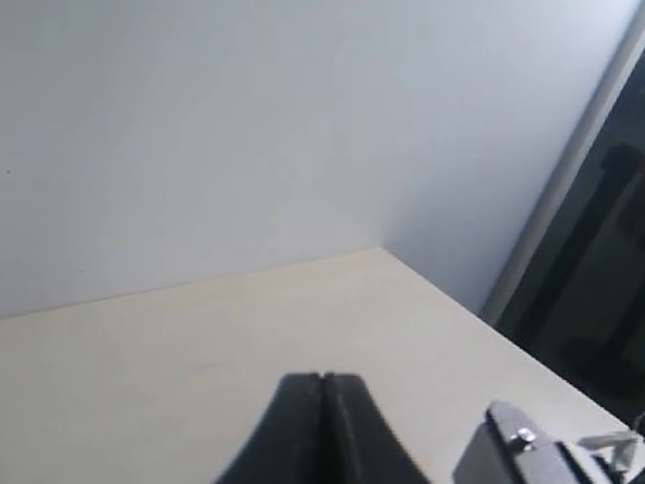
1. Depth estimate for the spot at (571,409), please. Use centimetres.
89.3 centimetres.
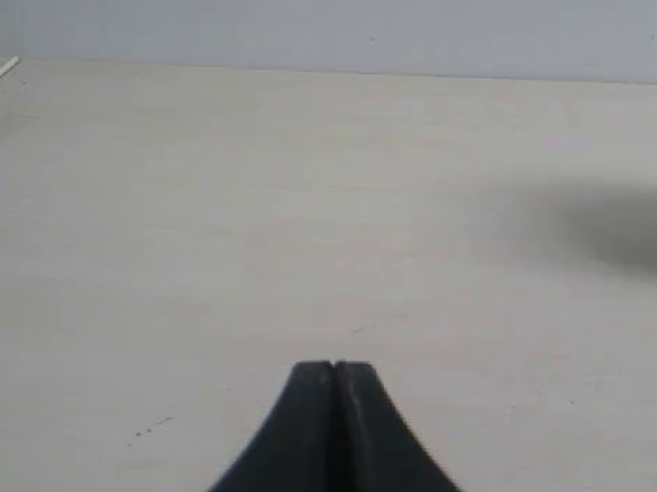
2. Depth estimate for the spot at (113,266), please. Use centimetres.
42.4 centimetres.
